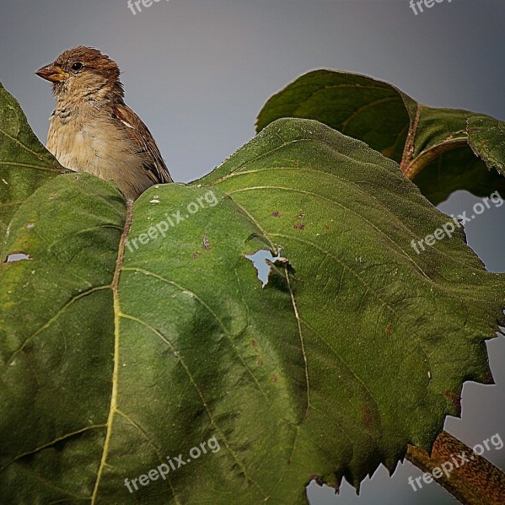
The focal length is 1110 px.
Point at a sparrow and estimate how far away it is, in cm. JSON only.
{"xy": [100, 123], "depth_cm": 57.0}
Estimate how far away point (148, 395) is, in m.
0.32
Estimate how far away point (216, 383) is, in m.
0.33
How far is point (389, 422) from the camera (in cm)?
33.2
